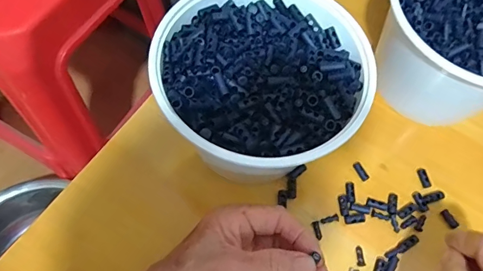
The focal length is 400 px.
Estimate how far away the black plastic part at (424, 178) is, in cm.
38.8
